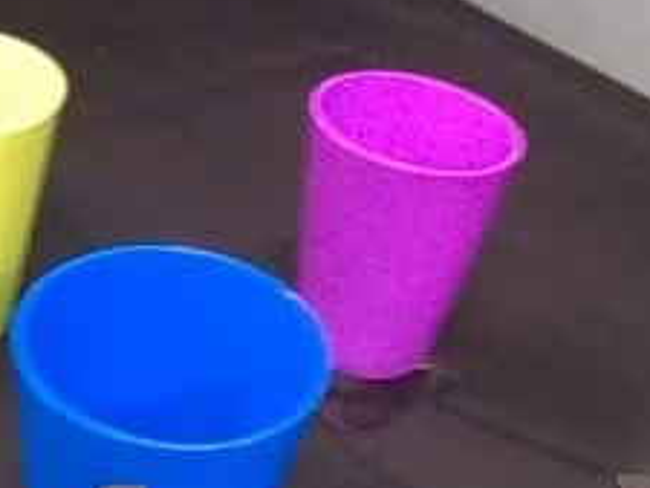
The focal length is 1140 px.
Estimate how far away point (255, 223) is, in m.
0.424
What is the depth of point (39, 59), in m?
0.322
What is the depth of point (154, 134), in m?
0.464
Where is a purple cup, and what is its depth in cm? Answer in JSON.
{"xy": [365, 255], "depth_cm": 32.7}
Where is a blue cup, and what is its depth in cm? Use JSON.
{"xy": [171, 368], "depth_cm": 27.7}
